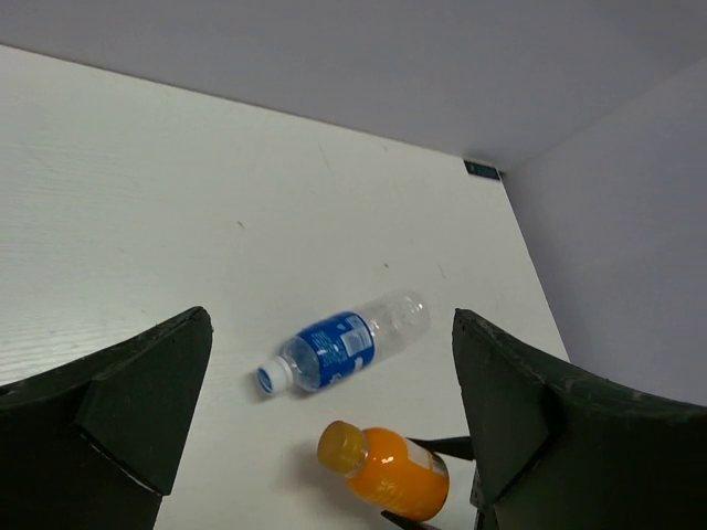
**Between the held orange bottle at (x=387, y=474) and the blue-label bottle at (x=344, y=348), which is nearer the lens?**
held orange bottle

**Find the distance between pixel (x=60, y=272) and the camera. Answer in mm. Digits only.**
352

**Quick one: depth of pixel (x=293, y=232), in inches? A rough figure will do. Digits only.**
20

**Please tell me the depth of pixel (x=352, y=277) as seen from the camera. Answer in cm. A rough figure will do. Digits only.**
54

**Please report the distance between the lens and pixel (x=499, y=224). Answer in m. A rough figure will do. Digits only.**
0.80

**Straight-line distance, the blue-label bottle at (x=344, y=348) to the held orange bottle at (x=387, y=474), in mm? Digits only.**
116

